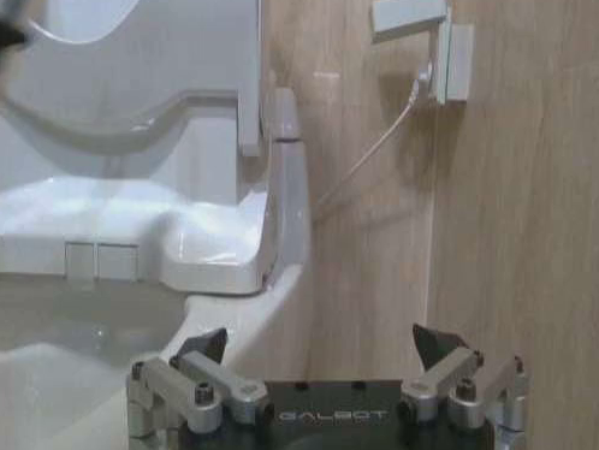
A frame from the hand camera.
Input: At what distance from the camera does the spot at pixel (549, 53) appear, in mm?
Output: About 391 mm.
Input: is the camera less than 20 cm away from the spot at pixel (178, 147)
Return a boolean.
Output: False
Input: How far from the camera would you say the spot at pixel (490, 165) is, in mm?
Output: About 518 mm.
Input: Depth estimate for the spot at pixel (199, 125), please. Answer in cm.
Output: About 41.6 cm.
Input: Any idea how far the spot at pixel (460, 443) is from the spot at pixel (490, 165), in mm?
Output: About 465 mm.
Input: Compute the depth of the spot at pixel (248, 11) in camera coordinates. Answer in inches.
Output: About 14.9 in.
